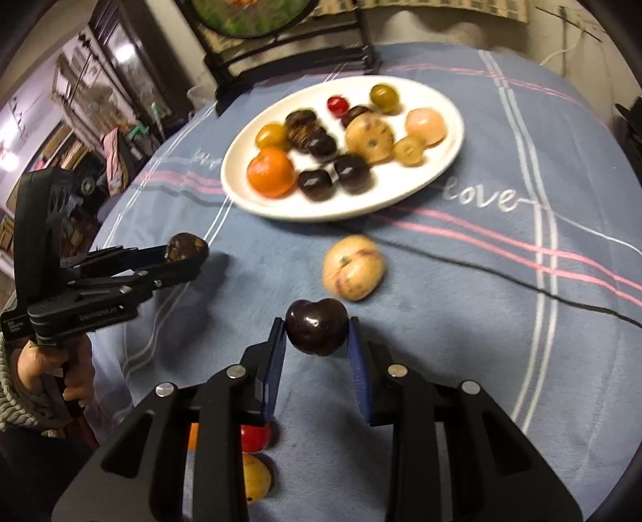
Calculate the distance from the surface at (436, 66) to the surface at (302, 272).
1) 41.3 centimetres
2) 84.2 centimetres
Answer: 1
Range to the surface at (175, 298)?
1) 13.9 centimetres
2) 22.1 centimetres
Answer: 2
How far back from the lens is the surface at (269, 64)?
1) 38.9 centimetres
2) 18.9 centimetres
Answer: 1
